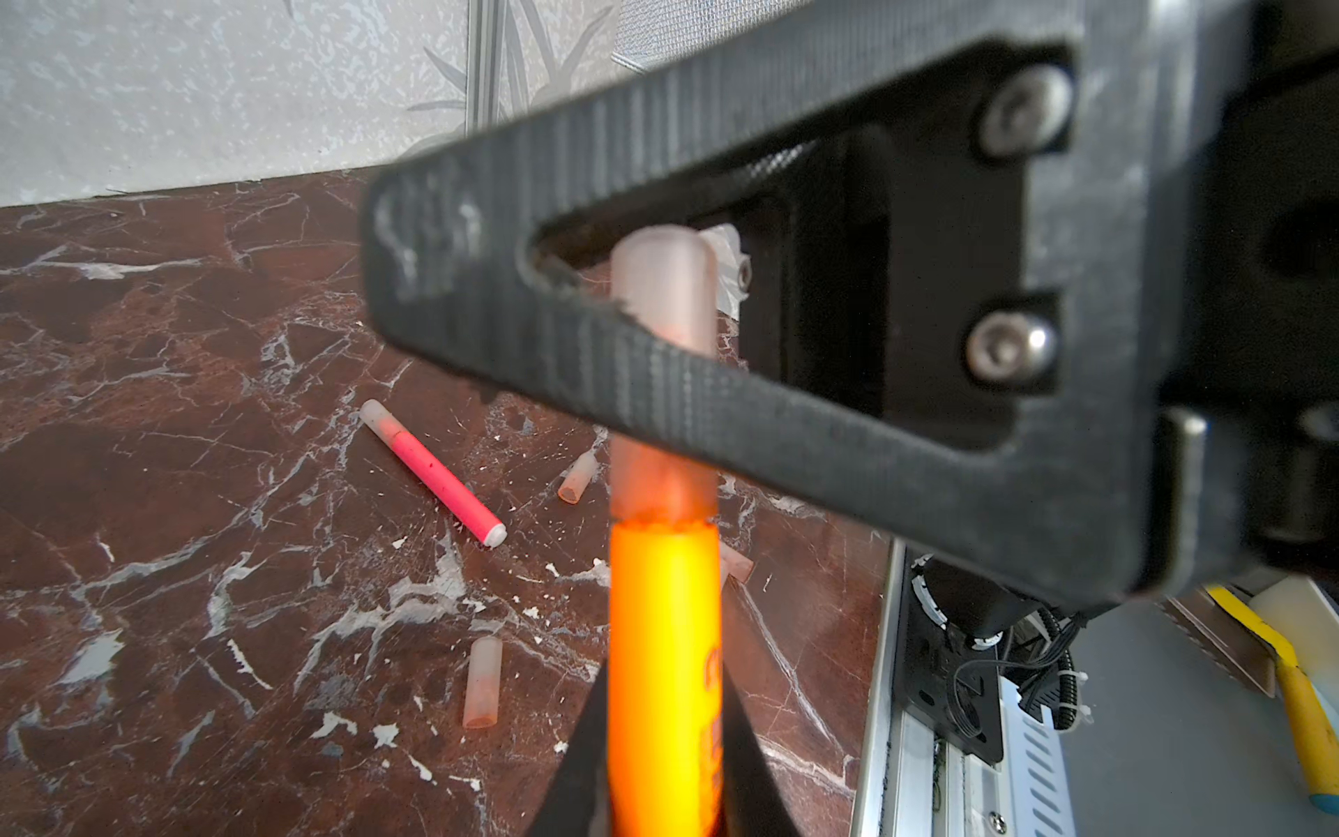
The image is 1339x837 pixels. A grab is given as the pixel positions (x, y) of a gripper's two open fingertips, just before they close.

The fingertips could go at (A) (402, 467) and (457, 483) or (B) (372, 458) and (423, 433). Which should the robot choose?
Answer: B

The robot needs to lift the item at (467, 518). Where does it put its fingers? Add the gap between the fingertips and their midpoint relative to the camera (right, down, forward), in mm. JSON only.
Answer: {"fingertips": [[403, 490], [453, 461]], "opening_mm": 36, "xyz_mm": [-157, 36, 309]}

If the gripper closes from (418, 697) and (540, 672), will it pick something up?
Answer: Yes

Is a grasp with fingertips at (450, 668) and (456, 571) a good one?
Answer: No

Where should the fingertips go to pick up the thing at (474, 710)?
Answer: [[441, 687], [521, 680]]

